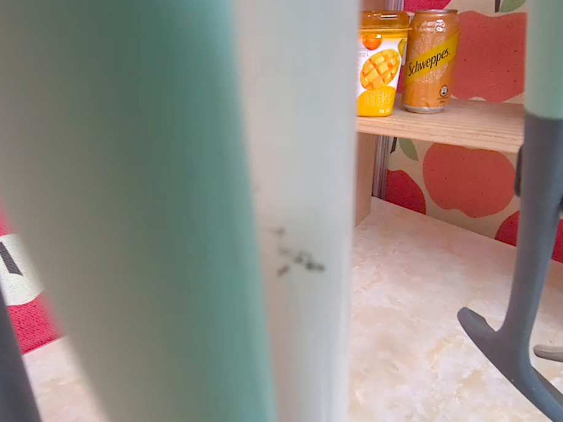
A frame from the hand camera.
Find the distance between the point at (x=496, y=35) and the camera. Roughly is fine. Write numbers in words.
Sixty-nine centimetres.
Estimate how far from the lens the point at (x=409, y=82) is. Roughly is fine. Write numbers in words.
Fifty-seven centimetres.
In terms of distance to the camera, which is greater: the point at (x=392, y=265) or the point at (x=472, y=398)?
The point at (x=392, y=265).
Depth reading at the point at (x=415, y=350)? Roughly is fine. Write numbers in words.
Forty-seven centimetres.
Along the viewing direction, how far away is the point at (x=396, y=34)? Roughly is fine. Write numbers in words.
Fifty-three centimetres.
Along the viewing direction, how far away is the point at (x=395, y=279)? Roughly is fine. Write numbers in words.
Sixty centimetres.
